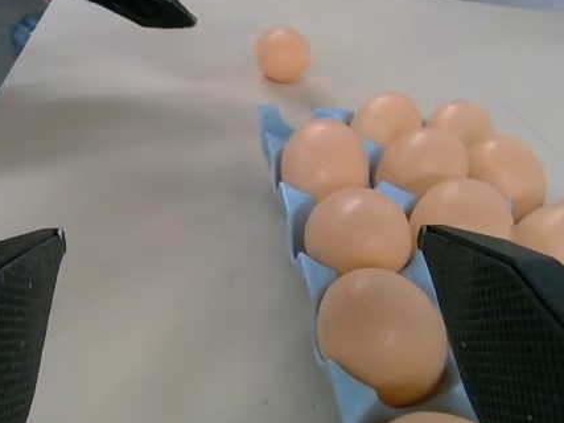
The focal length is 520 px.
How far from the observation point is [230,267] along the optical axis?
24.1 cm

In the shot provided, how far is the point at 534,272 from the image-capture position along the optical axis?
0.079 m

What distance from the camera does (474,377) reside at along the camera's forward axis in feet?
0.292

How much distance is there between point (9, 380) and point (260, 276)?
17.2 cm

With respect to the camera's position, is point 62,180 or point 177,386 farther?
point 62,180

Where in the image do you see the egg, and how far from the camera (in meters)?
(283, 53), 0.405 meters

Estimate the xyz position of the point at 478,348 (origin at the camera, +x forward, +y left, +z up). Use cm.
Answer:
(8.8, -3.1, -2.2)

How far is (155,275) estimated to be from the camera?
0.746 feet

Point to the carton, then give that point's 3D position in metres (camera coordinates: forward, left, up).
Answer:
(293, 217), at (0.231, -0.005, -0.002)

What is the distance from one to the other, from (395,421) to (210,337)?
0.258 feet

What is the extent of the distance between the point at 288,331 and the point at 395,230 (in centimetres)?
5.9

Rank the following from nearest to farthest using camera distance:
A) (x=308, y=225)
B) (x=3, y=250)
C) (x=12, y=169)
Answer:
1. (x=3, y=250)
2. (x=308, y=225)
3. (x=12, y=169)

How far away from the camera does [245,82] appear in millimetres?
412

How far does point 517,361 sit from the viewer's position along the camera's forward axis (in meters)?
0.077

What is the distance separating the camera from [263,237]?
0.864ft

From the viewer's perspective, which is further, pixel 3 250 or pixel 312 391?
pixel 312 391

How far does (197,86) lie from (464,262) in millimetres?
331

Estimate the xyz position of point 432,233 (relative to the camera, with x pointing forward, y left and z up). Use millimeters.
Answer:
(105, -29, -4)

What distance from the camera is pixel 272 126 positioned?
0.299m
